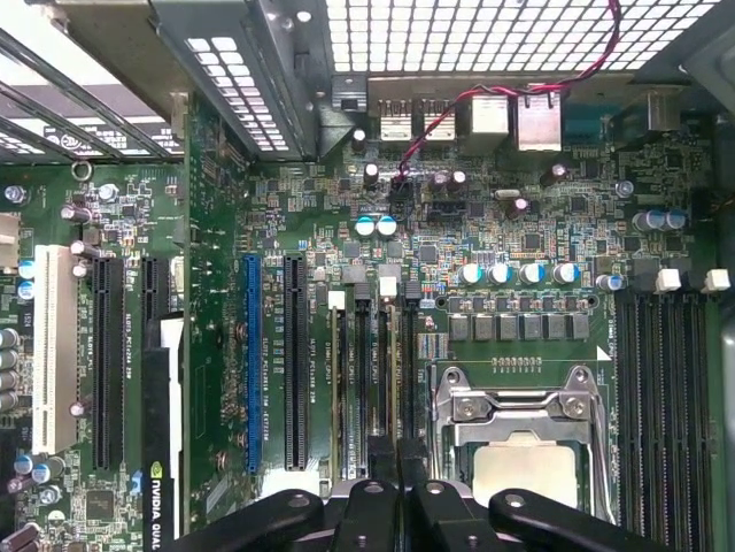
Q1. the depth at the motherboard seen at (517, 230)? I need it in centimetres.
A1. approximately 20.0 centimetres

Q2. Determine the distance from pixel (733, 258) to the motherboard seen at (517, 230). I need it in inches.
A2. approximately 3.6 inches

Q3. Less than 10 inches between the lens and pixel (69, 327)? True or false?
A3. true

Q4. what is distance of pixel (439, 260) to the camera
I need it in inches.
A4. approximately 7.8 inches

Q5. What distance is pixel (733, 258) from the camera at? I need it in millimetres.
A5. approximately 193 millimetres

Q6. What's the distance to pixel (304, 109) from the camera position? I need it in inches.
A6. approximately 6.5 inches

